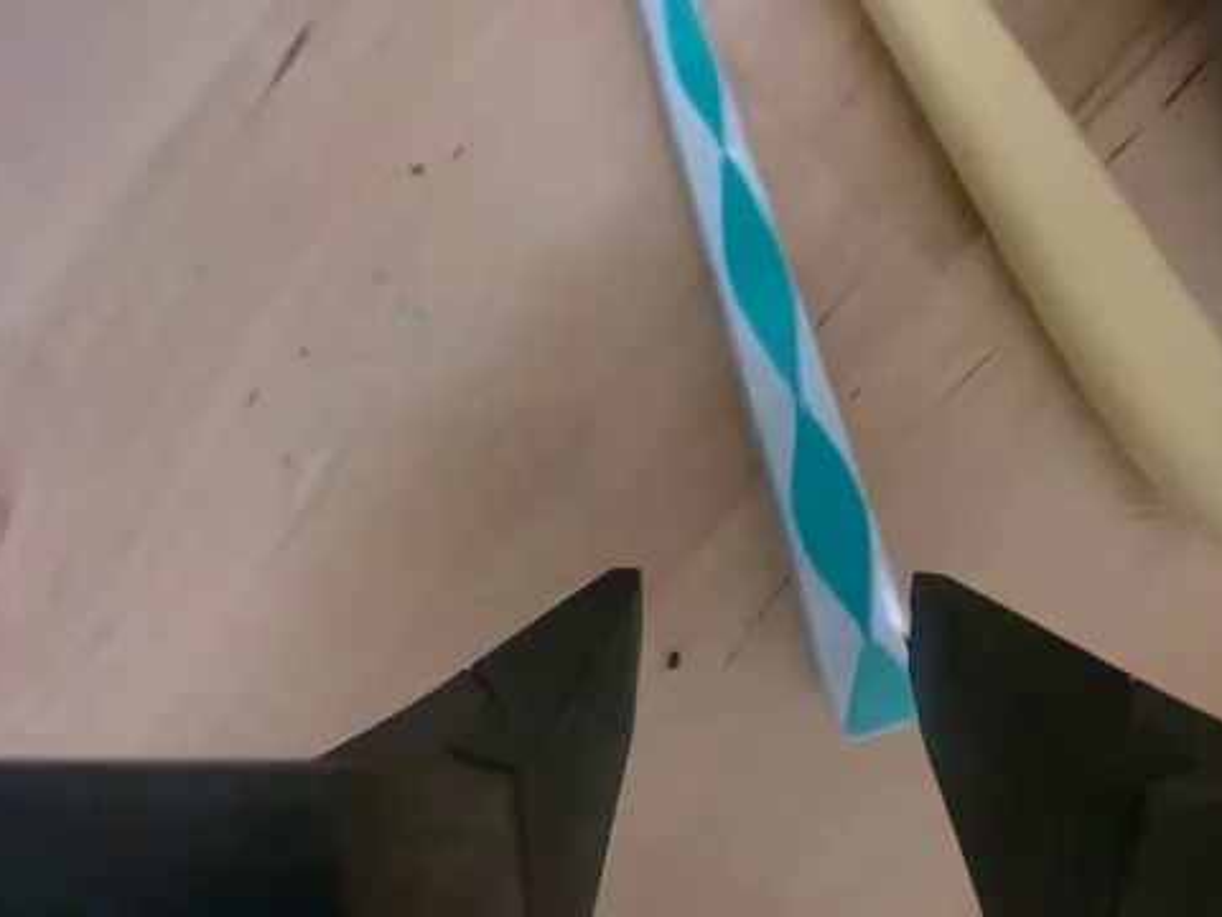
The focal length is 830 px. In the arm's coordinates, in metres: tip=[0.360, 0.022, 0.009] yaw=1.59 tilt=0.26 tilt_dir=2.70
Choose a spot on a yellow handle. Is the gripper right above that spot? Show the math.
Yellow handle: pixel (1167, 390)
Going straight down, the gripper lands at: (764, 569)
Error right in the picture ≈ 0.059 m
Error up in the picture ≈ 0.029 m
Picture right, in the arm's axes = (cos(yaw), sin(yaw)) = (cos(1.59), sin(1.59)) = (-0.019, 1.000)
Picture up, in the arm's axes = (-sin(yaw), cos(yaw)) = (-1.000, -0.019)
Move = error right × picture right + error up × picture up = 0.059 × (-0.019, 1.000) + 0.029 × (-1.000, -0.019) = (-0.030, 0.058) m
New position = tip + move = (0.360, 0.022) + (-0.030, 0.058) = (0.330, 0.080) m
Distance to move = √((-0.030)² + 0.058²) = 0.065 m
Lined up (within 0.02 m)? 0.065 ≥ 0.02, so no
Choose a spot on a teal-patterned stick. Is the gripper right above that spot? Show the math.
Teal-patterned stick: pixel (838, 559)
Going straight down, the gripper lands at: (764, 569)
Error right in the picture ≈ 0.009 m
Error up in the picture ≈ 0.005 m
Picture right, in the arm's axes = (cos(yaw), sin(yaw)) = (cos(1.59), sin(1.59)) = (-0.019, 1.000)
Picture up, in the arm's axes = (-sin(yaw), cos(yaw)) = (-1.000, -0.019)
Move = error right × picture right + error up × picture up = 0.009 × (-0.019, 1.000) + 0.005 × (-1.000, -0.019) = (-0.005, 0.009) m
New position = tip + move = (0.360, 0.022) + (-0.005, 0.009) = (0.355, 0.031) m
Distance to move = √((-0.005)² + 0.009²) = 0.010 m
Lined up (within 0.02 m)? 0.010 < 0.02, so yes
